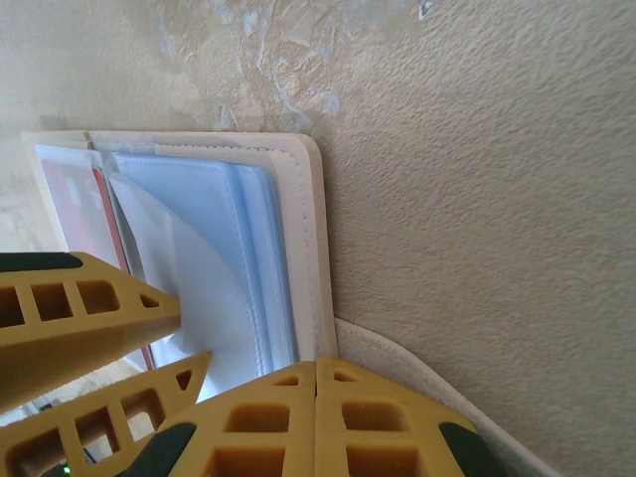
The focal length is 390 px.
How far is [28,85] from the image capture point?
0.167 meters

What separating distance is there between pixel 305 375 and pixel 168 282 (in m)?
0.067

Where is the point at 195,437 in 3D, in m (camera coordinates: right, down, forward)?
(-0.019, 0.031, 0.060)

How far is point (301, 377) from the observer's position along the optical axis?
82 mm

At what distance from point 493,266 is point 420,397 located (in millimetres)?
28

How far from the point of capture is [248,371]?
0.372 ft

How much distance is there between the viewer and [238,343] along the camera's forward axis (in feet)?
0.368

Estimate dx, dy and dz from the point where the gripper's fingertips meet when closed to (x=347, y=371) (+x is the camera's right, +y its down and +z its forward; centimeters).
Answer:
(0.6, -0.5, -1.0)

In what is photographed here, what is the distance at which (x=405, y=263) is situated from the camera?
2.92 inches

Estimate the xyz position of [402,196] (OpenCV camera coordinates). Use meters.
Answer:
(0.016, -0.007, 0.070)

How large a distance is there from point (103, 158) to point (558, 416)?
13.9cm

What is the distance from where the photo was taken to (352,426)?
7.4 cm

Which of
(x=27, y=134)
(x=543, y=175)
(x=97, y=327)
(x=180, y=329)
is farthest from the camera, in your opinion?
(x=27, y=134)

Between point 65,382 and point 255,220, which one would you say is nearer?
point 255,220

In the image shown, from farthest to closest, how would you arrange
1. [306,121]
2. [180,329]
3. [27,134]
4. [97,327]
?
[27,134], [180,329], [97,327], [306,121]

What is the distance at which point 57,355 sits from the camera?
105 mm

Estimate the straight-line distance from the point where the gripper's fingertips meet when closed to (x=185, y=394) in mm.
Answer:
43

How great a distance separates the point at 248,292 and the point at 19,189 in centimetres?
20.8

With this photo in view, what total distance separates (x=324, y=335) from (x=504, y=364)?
0.125 feet

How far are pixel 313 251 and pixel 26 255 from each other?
8.1 cm

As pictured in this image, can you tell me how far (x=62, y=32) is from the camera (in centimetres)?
13.2

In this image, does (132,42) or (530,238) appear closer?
(530,238)

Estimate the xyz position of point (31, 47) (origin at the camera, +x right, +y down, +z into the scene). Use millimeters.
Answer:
(-111, -74, 152)

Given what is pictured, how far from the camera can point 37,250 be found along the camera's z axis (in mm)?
247

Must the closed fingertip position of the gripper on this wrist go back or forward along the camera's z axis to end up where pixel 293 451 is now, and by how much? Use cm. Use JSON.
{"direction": "back", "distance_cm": 3.7}

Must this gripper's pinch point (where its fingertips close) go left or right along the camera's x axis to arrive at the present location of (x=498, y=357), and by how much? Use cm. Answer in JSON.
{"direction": "right", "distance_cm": 3.1}

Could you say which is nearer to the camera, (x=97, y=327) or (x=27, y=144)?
(x=97, y=327)
